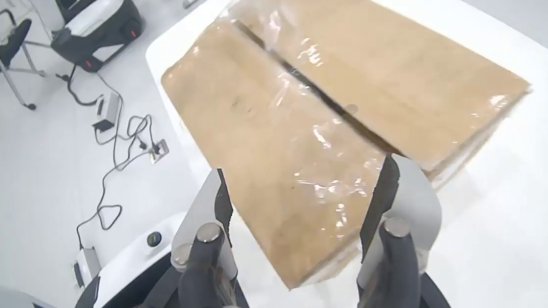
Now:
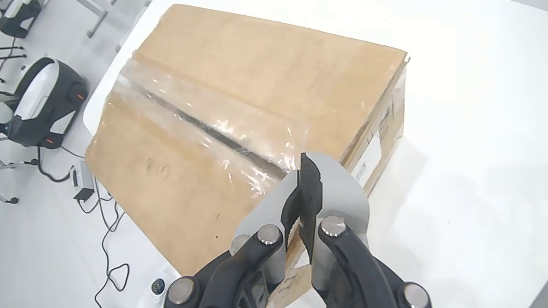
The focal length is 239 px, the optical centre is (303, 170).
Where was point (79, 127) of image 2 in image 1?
[122, 61]
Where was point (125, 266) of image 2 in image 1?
[118, 207]
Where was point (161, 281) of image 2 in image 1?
[159, 234]
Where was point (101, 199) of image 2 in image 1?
[118, 136]
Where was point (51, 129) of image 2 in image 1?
[94, 53]
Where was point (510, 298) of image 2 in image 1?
out of view
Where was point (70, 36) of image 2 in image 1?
out of view
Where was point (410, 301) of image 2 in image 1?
on the gripper
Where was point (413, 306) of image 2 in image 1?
on the gripper
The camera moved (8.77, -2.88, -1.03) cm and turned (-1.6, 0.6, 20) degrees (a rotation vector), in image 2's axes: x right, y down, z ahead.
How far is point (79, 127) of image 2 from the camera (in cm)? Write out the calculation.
Match in image 1: (122, 61)
Lens distortion: too large to triangulate
Depth by eye: about 178.0 cm
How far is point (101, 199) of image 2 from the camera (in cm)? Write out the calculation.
Match in image 1: (118, 136)
Lens distortion: too large to triangulate
Depth by eye: about 148.3 cm
